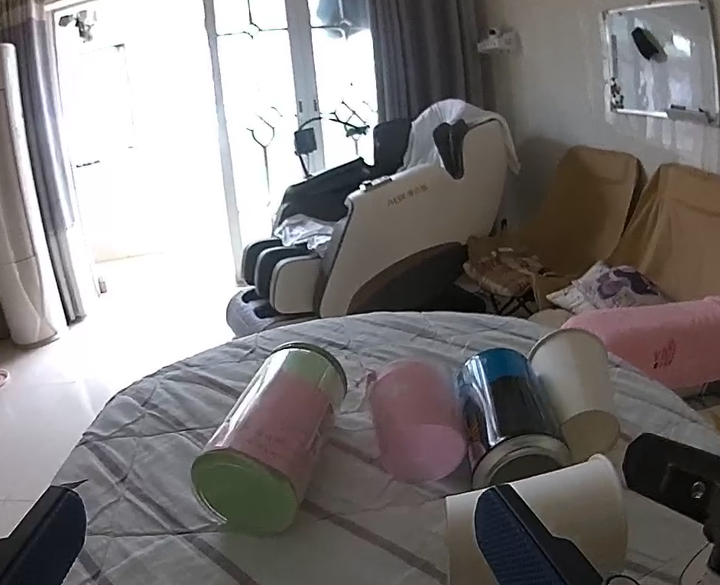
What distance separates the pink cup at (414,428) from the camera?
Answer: 0.29 m
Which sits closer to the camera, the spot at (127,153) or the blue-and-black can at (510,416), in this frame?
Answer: The blue-and-black can at (510,416)
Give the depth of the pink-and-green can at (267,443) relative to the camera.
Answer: 0.25 m
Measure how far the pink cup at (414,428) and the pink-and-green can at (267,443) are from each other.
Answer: 0.09 m
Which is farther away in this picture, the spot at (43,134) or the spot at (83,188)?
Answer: The spot at (83,188)
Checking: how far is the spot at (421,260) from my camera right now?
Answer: 1.93 m
